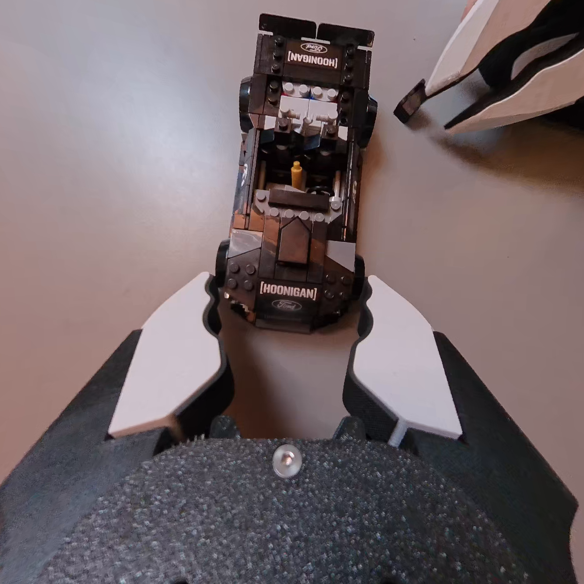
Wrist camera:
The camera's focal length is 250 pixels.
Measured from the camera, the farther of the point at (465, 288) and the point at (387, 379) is the point at (465, 288).
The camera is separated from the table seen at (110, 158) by 0.153 meters.
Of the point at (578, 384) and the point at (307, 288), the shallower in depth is the point at (307, 288).
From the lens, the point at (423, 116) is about 0.168 meters away.
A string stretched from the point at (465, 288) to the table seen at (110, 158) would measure 0.239 meters.
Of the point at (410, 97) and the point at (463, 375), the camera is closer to the point at (463, 375).
